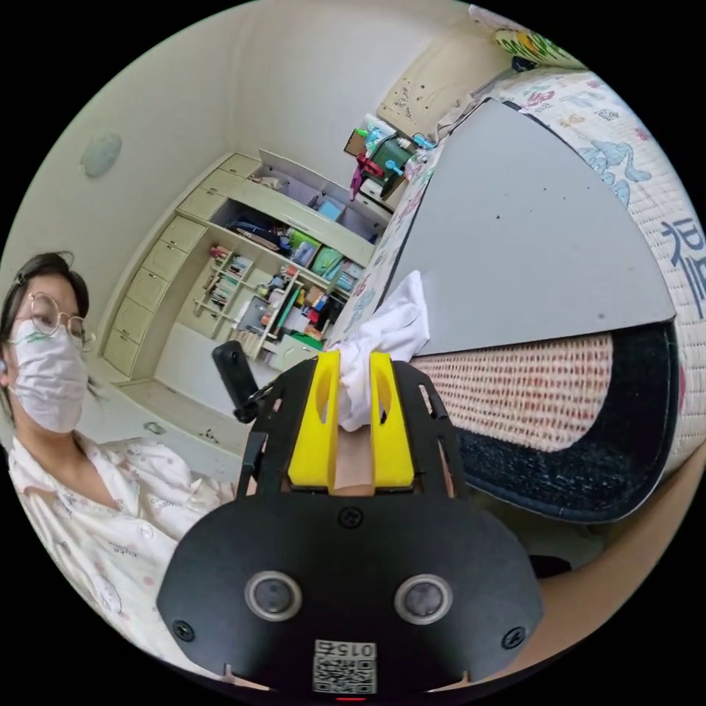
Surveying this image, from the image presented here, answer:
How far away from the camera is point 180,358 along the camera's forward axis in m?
3.338

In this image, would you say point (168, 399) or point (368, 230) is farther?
point (368, 230)

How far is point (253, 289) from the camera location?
3.743 meters

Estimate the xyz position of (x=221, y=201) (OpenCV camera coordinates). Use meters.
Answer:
(-2.452, -2.990, 2.697)

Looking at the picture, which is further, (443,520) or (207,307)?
(207,307)

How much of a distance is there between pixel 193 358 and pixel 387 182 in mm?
4700

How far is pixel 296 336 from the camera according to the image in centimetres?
368.2

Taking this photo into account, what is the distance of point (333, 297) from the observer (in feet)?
12.312

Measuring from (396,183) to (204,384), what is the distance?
4.821 metres

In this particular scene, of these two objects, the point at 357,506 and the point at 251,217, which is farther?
the point at 251,217

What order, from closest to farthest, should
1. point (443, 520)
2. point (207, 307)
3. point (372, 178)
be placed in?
point (443, 520) < point (372, 178) < point (207, 307)

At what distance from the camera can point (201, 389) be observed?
349.3 centimetres

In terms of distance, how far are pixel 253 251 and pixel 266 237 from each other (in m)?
0.384

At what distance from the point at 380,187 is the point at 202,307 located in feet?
13.031

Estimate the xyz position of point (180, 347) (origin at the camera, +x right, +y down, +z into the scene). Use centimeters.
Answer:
(-350.1, -28.9, 333.6)

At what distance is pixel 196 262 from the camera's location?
10.272 feet

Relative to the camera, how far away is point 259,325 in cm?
357.4

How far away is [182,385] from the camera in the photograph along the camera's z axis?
3.361 meters

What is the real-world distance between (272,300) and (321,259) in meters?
1.197

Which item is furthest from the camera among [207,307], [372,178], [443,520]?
[207,307]

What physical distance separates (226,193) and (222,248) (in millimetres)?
1137

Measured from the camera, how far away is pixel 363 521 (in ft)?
0.146

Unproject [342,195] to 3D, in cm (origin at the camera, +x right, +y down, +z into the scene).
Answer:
(-21.3, -327.9, 334.1)
